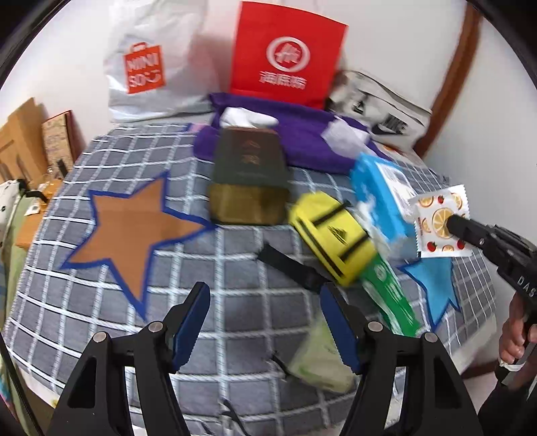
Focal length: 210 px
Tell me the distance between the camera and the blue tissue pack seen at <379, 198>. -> 235 millimetres
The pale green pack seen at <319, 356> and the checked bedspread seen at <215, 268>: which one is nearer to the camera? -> The pale green pack
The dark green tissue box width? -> 76 millimetres
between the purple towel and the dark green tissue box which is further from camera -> The purple towel
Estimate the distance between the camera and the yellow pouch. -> 222 millimetres
